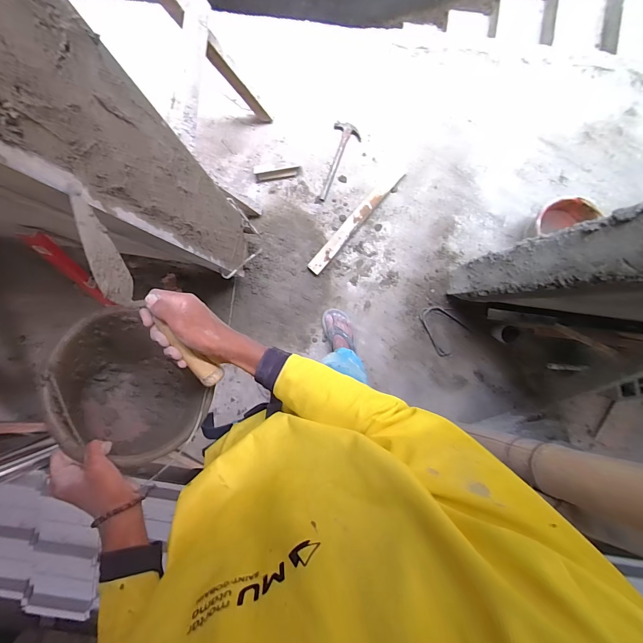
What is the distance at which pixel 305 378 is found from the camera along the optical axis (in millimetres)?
403

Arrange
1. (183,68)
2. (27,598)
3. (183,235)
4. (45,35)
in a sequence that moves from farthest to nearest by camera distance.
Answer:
(27,598) → (183,68) → (183,235) → (45,35)

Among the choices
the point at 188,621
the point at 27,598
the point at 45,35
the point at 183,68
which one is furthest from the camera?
the point at 27,598

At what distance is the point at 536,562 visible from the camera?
0.179 m

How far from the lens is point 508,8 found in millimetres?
1981

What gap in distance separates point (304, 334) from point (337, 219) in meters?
0.480

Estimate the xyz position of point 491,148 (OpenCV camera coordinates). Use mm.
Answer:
(646, -663, 1290)

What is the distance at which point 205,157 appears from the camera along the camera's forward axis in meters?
1.307

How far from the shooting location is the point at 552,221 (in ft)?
4.243

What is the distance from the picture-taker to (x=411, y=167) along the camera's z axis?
130.3 cm

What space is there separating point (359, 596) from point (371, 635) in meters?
0.024

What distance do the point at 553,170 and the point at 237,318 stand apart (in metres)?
1.316

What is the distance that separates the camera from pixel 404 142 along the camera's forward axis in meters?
1.305

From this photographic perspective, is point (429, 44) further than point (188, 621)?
Yes

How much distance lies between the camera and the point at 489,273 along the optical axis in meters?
0.975

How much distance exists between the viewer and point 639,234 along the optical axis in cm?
54.8

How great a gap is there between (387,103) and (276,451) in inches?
55.70

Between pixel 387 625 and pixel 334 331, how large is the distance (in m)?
1.120

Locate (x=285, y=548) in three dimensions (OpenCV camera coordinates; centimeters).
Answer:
(-2.9, 18.1, 26.9)

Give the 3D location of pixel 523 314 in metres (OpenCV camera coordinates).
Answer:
(0.747, -0.027, 1.269)

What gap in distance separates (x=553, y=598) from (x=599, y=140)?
1.689 metres

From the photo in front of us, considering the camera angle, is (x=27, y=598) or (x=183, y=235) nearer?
(x=183, y=235)
